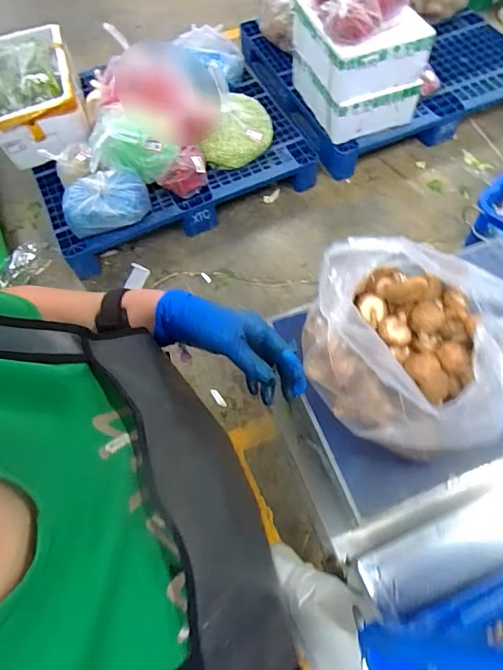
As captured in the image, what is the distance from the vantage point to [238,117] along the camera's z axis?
72.48 inches

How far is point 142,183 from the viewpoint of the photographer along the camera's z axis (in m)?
1.727

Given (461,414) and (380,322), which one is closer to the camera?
(461,414)

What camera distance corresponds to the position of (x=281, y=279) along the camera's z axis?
5.947ft

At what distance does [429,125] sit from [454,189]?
1.017 ft

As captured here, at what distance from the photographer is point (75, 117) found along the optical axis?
1.931 meters

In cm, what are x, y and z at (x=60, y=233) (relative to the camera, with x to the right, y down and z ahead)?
(-76.7, -40.6, 175.2)

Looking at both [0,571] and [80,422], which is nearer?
[0,571]

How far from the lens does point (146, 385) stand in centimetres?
33.8

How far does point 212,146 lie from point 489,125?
1.442 meters

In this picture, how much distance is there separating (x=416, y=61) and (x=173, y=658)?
1.977 m

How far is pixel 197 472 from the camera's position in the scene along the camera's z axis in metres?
0.321

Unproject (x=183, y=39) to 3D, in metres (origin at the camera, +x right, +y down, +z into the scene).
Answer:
(-0.301, -1.315, 1.944)

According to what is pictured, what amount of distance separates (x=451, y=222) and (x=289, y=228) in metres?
0.757

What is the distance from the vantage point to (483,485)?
0.898 meters

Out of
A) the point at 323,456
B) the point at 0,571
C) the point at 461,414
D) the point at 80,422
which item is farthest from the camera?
the point at 323,456

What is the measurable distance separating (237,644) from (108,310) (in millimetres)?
312

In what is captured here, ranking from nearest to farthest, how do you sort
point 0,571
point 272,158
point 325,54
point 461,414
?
point 0,571, point 461,414, point 325,54, point 272,158

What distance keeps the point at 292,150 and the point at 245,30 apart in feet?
3.496

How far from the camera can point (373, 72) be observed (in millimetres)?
1625

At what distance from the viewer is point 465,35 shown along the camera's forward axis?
2.119m

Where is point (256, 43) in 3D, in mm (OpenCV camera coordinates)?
(29, -1572, 2356)

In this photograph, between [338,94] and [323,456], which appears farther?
[338,94]
